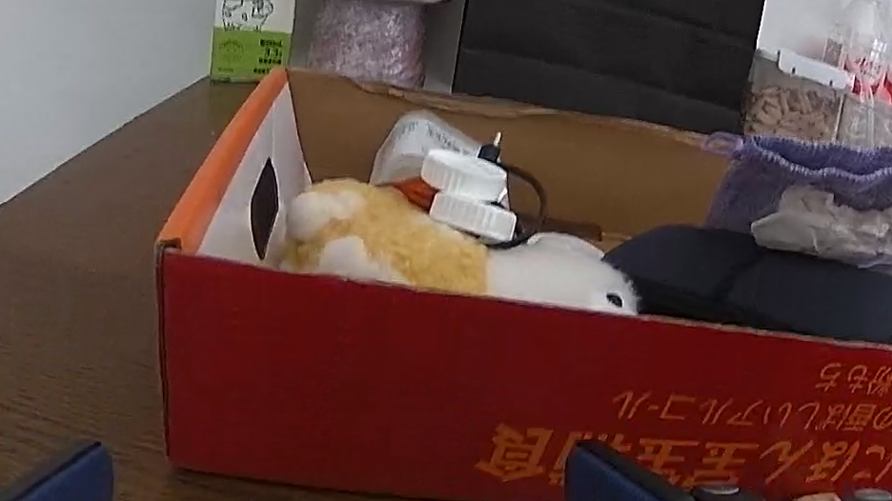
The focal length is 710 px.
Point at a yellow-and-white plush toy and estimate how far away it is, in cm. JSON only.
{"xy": [348, 229], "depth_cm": 22.8}
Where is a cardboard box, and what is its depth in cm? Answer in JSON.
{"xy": [295, 379], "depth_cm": 17.8}
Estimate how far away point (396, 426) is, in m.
0.184
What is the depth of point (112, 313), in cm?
27.4
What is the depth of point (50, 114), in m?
0.800
